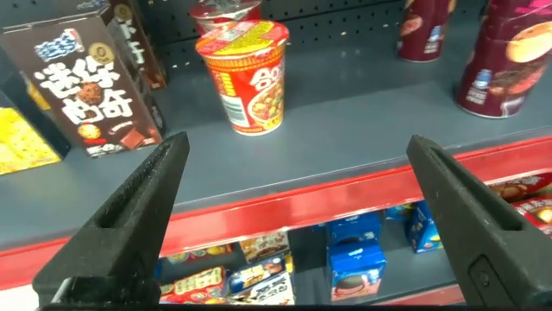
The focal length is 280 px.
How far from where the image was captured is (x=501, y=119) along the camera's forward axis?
12.57 inches

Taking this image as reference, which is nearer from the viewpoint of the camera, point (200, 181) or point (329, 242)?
point (200, 181)

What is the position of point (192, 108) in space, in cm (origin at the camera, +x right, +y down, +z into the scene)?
(-11.4, -6.9, 39.7)

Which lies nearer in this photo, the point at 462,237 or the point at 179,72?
the point at 462,237

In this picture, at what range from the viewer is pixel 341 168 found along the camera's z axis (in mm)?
287

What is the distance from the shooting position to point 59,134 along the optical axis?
1.131ft

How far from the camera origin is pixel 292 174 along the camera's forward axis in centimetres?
28.8

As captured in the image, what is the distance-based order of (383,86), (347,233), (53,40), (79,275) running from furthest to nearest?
1. (347,233)
2. (383,86)
3. (53,40)
4. (79,275)

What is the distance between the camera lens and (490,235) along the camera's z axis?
76mm

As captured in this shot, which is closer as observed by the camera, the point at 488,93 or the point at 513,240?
the point at 513,240

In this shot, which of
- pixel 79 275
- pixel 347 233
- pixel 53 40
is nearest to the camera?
pixel 79 275

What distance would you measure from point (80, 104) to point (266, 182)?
0.676 ft

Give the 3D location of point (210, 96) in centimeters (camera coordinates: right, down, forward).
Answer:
(-9.5, -9.0, 41.5)

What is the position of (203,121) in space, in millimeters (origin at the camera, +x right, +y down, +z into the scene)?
(-94, -48, 372)

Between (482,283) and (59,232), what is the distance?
1.072 feet

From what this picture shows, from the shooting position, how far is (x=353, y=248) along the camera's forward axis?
521 millimetres

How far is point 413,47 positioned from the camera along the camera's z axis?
1.351ft

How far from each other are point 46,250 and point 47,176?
10.6cm

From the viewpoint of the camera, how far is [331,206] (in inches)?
11.16

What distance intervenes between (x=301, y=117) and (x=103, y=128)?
22.7 centimetres

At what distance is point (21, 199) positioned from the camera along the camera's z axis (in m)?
0.307

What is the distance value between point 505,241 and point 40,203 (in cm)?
38.2

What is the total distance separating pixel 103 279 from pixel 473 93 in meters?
0.376
